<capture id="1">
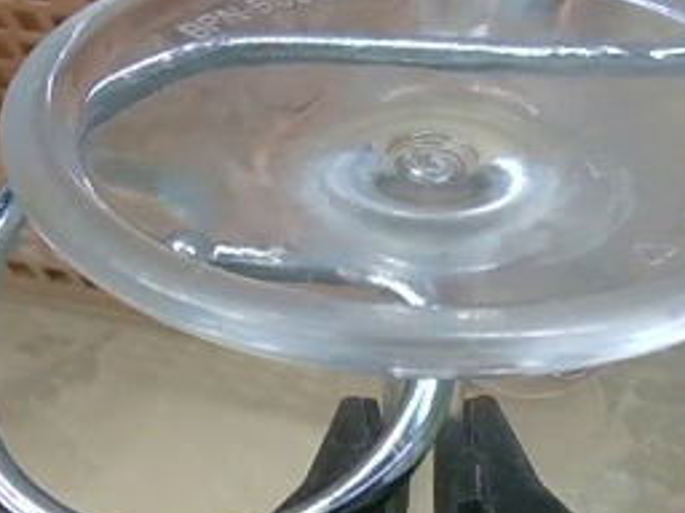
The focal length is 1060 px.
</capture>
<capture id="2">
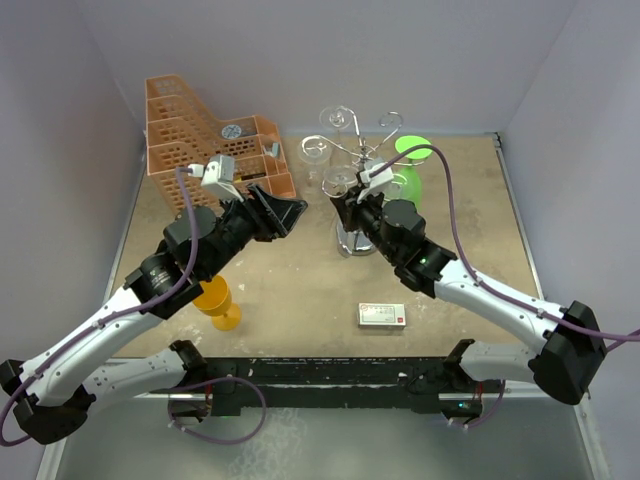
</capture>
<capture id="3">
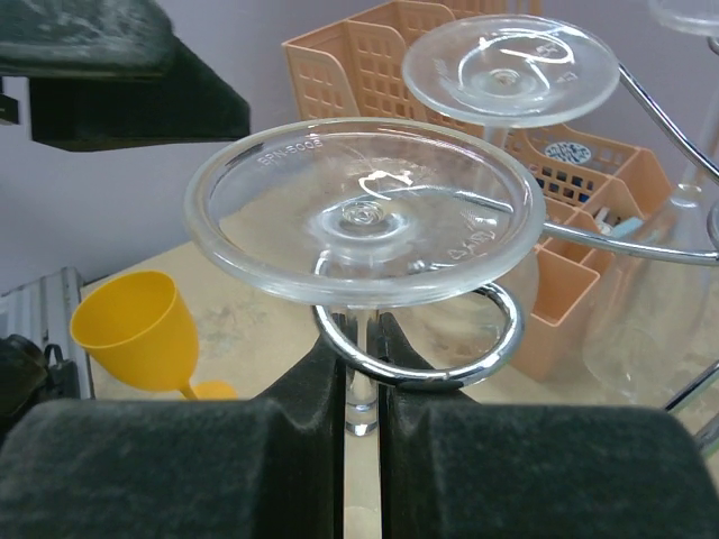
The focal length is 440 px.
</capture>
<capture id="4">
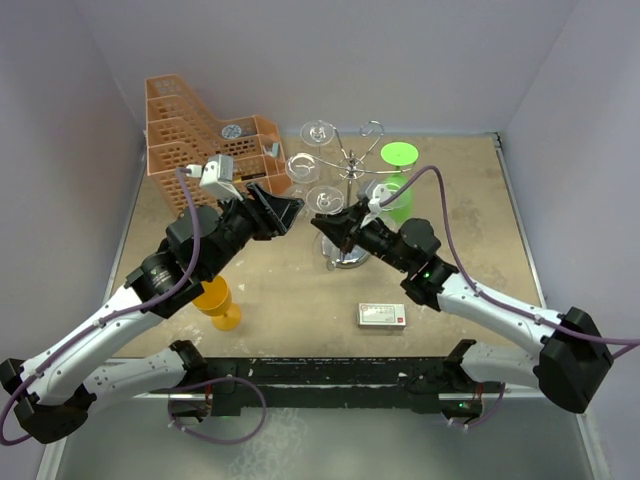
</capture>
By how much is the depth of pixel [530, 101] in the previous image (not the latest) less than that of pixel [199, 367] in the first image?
360 millimeters
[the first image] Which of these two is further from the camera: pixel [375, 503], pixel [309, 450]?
Pixel [309, 450]
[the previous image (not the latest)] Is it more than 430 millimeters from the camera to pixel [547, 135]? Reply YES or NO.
YES
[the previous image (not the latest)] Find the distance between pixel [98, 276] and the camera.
684 millimeters
